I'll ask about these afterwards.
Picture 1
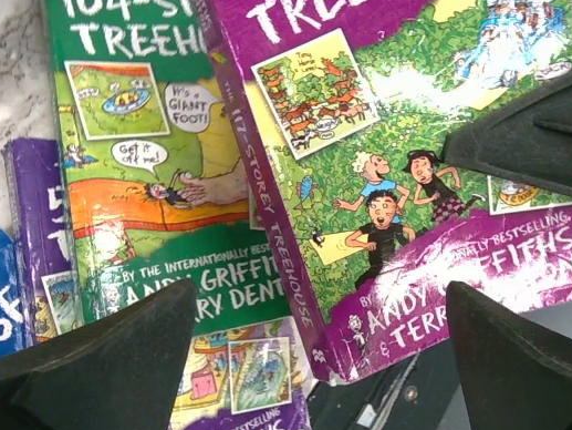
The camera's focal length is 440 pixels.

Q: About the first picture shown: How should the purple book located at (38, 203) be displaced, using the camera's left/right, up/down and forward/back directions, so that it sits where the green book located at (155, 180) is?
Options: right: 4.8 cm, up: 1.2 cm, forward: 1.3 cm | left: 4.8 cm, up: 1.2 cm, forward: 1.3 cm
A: right: 4.8 cm, up: 1.2 cm, forward: 1.3 cm
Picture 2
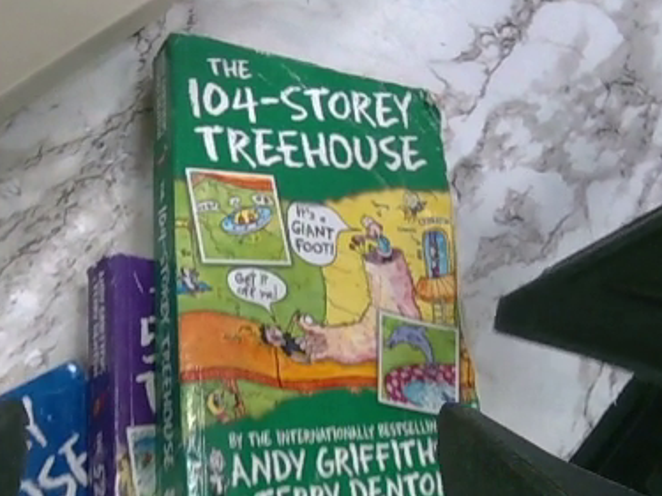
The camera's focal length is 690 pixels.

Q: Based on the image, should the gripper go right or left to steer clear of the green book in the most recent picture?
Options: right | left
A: left
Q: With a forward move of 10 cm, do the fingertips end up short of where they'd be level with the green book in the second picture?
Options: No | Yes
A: No
